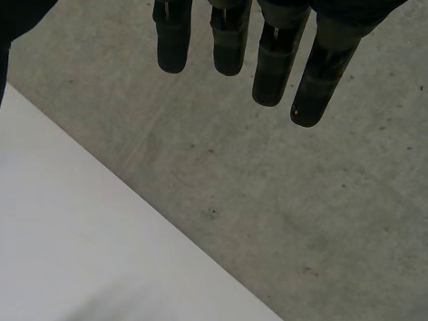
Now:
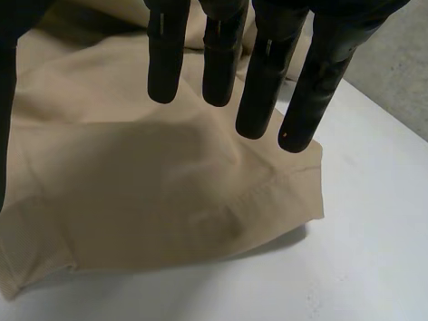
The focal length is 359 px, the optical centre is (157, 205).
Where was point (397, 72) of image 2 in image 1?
[172, 190]
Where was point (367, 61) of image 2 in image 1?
[151, 179]
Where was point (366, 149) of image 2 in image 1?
[143, 263]
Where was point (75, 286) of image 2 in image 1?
out of view
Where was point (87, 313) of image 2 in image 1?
out of view
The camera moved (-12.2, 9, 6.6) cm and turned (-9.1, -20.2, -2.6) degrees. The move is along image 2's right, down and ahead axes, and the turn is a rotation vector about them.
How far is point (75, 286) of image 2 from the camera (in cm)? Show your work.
In image 1: out of view, so can't triangulate
Depth ≈ 29.3 cm
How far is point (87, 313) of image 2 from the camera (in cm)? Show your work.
In image 1: out of view, so can't triangulate
Depth ≈ 28.5 cm
